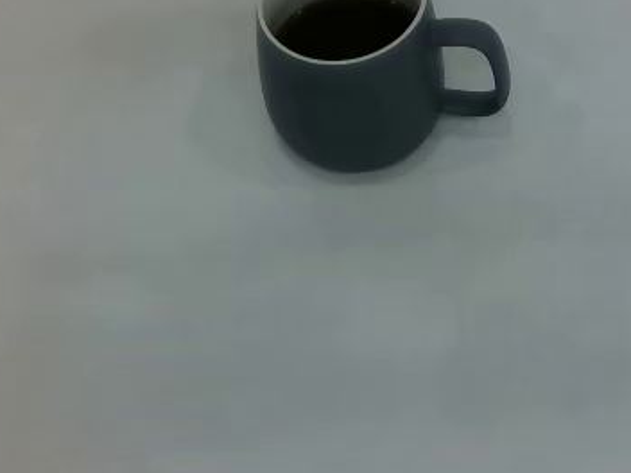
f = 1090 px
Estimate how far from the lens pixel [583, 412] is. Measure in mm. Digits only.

479

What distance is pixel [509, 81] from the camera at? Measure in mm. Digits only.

556

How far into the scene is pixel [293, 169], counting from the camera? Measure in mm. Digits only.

568

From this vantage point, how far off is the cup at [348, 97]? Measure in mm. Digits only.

505

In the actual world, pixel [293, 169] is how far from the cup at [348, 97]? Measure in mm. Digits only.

75

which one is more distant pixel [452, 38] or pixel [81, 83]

pixel [81, 83]

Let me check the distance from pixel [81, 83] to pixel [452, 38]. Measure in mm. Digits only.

212

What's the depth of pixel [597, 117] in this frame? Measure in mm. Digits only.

565

